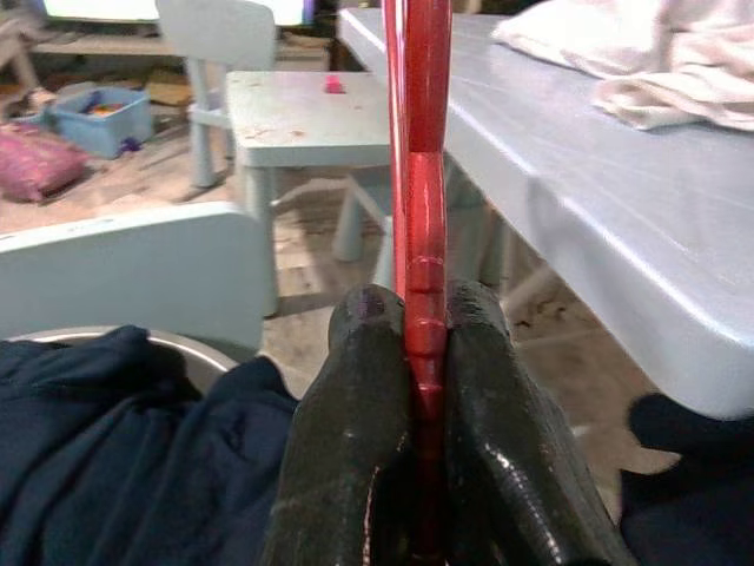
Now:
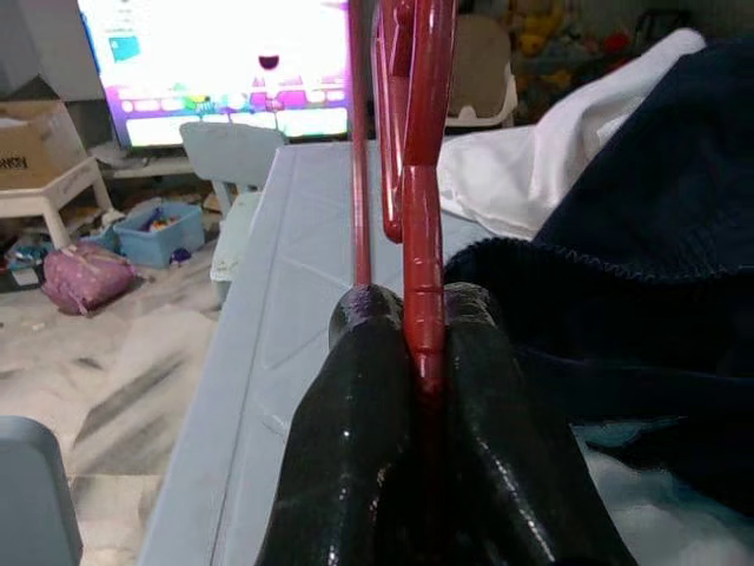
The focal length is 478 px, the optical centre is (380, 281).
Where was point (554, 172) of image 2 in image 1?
[650, 22]
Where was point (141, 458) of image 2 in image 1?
hidden
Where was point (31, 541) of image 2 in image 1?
[245, 306]
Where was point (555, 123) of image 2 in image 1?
out of view
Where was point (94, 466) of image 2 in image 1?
hidden
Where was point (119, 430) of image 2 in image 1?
hidden
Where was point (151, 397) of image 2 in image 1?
hidden
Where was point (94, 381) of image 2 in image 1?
hidden
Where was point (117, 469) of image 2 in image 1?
hidden
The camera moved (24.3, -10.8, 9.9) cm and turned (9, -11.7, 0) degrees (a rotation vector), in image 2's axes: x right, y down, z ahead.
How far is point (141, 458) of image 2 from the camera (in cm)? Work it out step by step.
In image 1: hidden, so can't triangulate
Depth by eye ≈ 109.4 cm
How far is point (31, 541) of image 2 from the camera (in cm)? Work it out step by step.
In image 1: (245, 306)
Lens distortion: small
Without the rotation = (245, 306) rotated by (-9, 11.7, 0) degrees = (344, 381)
Disparity in x = 344 − 31 = 313 px
Pixels from centre = 344 − 380 = -36 px
Depth = (focal length × move right − pixels from centre × move ahead) / disparity = (478 × 24.3 − (-36) × 9.9) / 313 = (11615.4 − (-356.4)) / 313 = 11971.8 / 313 = 38.2 cm
